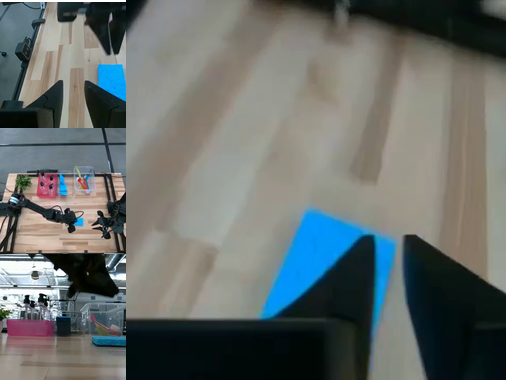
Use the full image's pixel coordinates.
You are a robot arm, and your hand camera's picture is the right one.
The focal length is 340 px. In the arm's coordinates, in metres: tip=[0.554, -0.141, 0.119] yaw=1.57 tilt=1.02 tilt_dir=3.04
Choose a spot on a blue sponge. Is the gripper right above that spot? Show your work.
Blue sponge: at (320, 253)
Spot straight below the gripper: (345, 344)
Offset right in the picture ≈ -0.019 m
Offset up in the picture ≈ 0.045 m
Picture right, in the arm's axes = (cos(yaw), sin(yaw)) = (cos(1.57), sin(1.57)) = (0.001, 1.000)
Picture up, in the arm's axes = (-sin(yaw), cos(yaw)) = (-1.000, 0.001)
Move = offset right * picture right + offset up * picture up = -0.019 * (0.001, 1.000) + 0.045 * (-1.000, 0.001) = (-0.045, -0.019) m
New position = tip + move = (0.554, -0.141) + (-0.045, -0.019) = (0.509, -0.160) m
Length of the move = sqrt((-0.045)^2 + (-0.019)^2) = 0.049 m
Lined up (within 0.02 m)? 0.049 >= 0.02, so no
